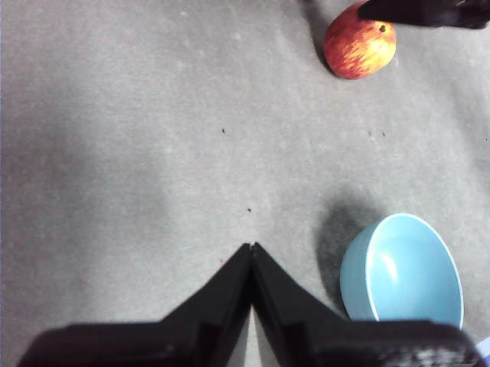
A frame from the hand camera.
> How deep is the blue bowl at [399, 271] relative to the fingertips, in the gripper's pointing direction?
18.1 centimeters
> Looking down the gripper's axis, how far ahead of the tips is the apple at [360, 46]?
26.4 centimeters
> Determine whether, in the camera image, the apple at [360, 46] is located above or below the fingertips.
above
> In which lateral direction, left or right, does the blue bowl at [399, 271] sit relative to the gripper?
right
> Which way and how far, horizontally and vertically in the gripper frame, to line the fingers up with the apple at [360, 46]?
right by 11.0 centimeters, up by 7.9 centimeters
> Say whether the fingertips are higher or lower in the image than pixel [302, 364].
higher
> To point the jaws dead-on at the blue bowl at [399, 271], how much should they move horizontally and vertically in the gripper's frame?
right by 14.8 centimeters, down by 13.2 centimeters
